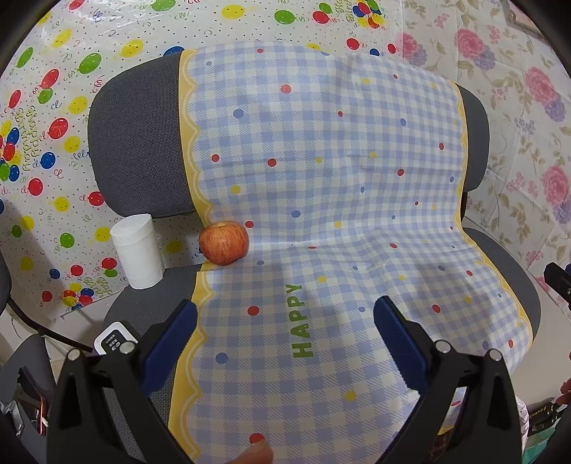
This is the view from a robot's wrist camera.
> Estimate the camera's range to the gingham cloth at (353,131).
31.9cm
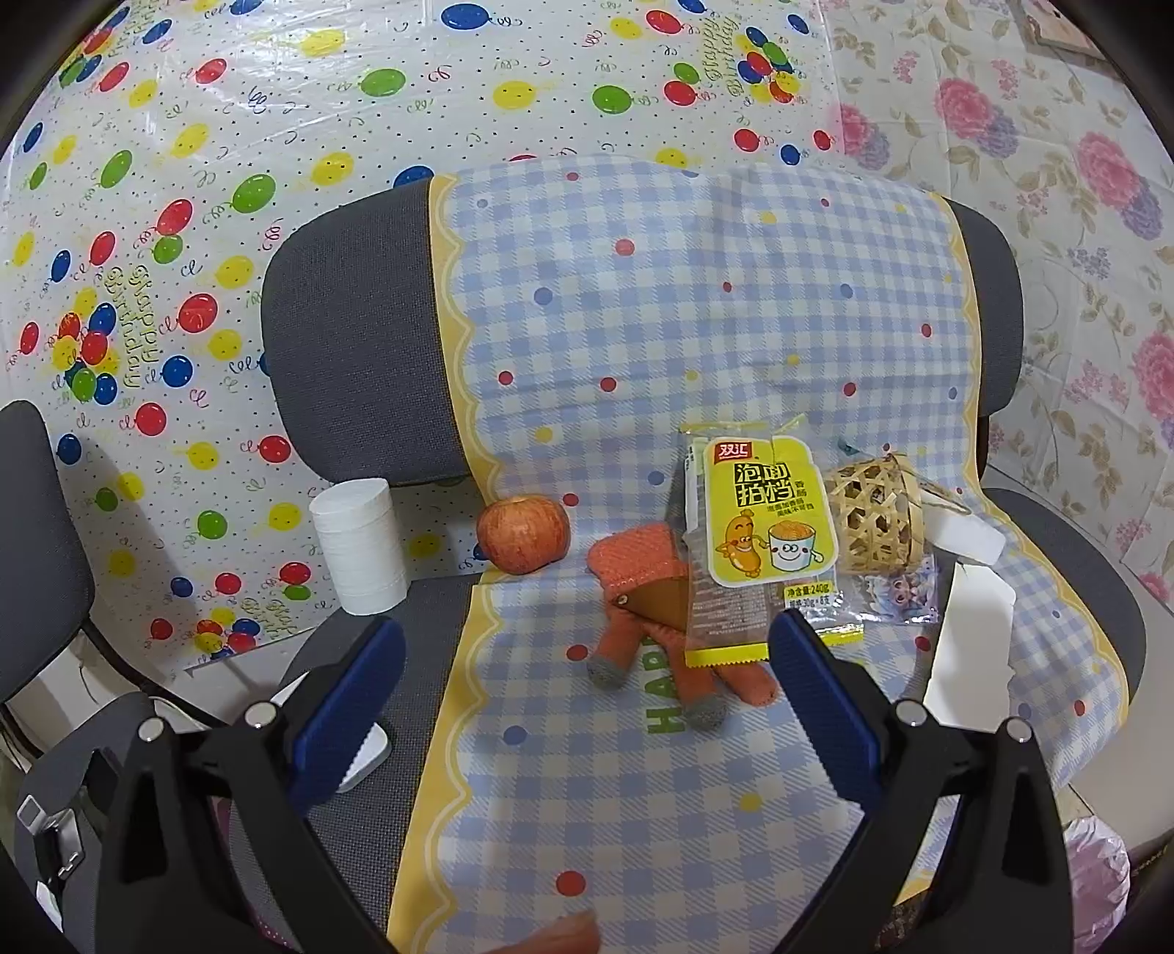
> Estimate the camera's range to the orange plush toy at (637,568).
35.7cm
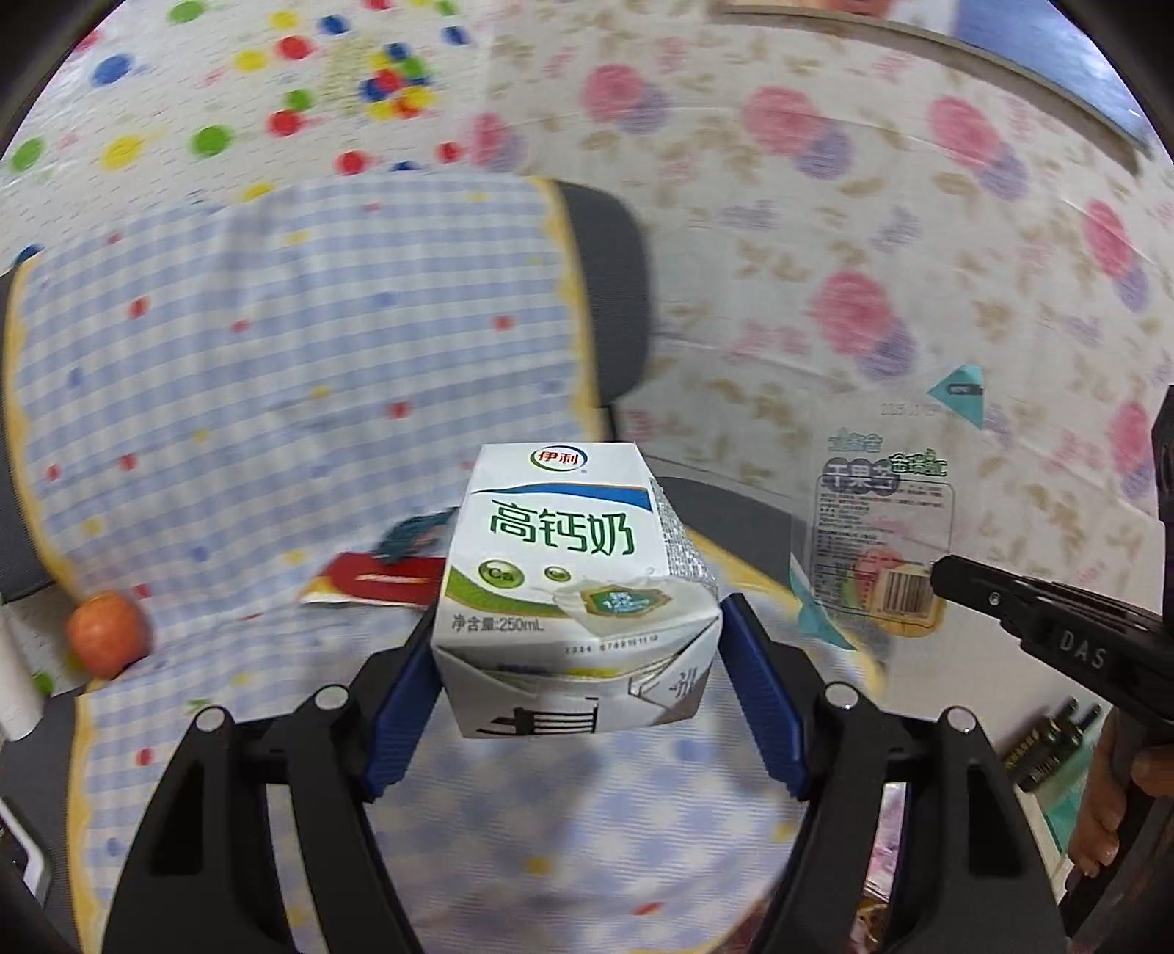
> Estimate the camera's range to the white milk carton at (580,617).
10.3cm
